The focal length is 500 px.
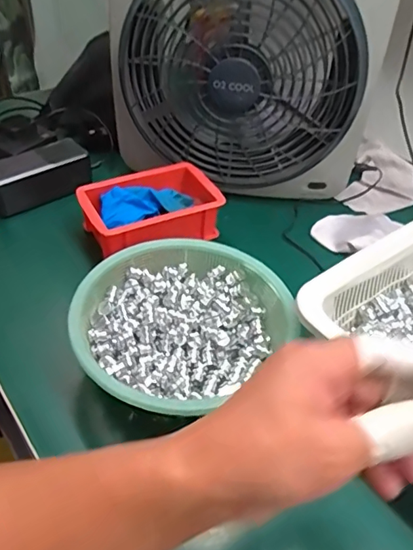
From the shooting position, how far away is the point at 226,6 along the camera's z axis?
0.526 m

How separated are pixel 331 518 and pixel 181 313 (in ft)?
0.703

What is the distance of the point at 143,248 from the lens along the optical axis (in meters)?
0.482

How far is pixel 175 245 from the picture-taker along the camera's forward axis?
493 millimetres

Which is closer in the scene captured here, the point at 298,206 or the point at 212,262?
the point at 212,262

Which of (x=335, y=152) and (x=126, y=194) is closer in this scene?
(x=126, y=194)

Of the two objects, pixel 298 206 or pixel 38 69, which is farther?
pixel 38 69

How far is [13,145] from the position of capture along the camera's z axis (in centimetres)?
64.0

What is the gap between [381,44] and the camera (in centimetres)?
53.0

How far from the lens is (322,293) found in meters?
0.407

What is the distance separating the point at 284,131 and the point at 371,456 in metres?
0.436

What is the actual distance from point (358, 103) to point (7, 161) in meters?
0.416

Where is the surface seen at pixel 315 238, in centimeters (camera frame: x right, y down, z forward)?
(12.8, -4.3, 60.1)

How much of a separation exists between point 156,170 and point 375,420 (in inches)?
16.98

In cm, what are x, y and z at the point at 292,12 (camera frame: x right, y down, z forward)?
(8.9, -27.8, 53.3)

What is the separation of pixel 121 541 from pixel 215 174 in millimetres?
490

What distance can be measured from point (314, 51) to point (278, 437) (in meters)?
0.451

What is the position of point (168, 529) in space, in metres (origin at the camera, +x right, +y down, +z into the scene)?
(-0.019, 0.126, 0.246)

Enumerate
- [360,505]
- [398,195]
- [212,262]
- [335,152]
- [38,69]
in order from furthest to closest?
1. [38,69]
2. [398,195]
3. [335,152]
4. [212,262]
5. [360,505]

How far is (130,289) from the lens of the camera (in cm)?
46.7

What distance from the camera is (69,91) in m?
0.732

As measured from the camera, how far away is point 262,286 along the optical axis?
1.551ft

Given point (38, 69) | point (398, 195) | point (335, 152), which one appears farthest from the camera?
point (38, 69)
